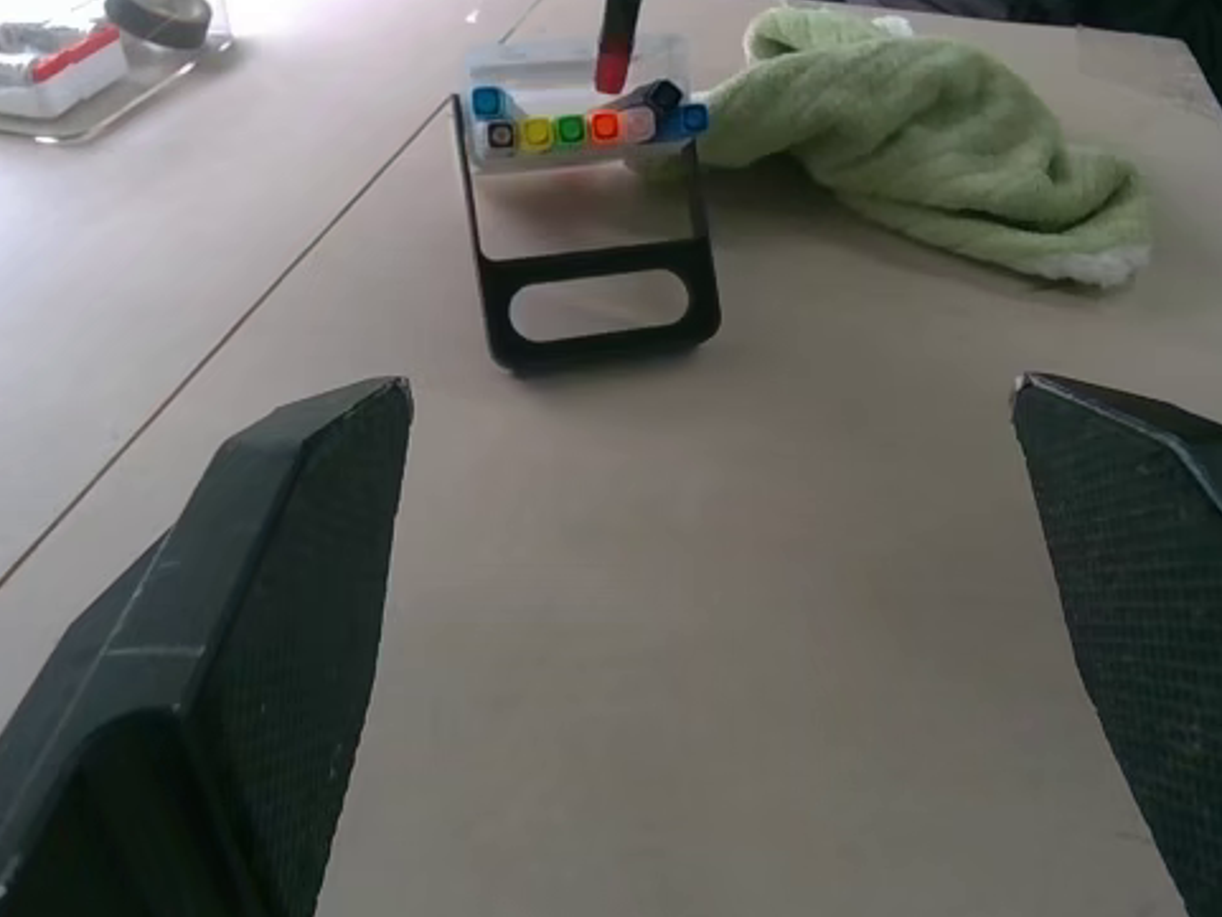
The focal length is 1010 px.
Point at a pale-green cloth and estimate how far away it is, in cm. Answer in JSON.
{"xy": [923, 130], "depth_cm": 38.3}
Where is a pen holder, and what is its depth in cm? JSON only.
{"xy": [544, 143], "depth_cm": 29.3}
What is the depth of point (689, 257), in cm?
32.4
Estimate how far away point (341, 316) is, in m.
0.34
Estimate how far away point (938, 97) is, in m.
0.39
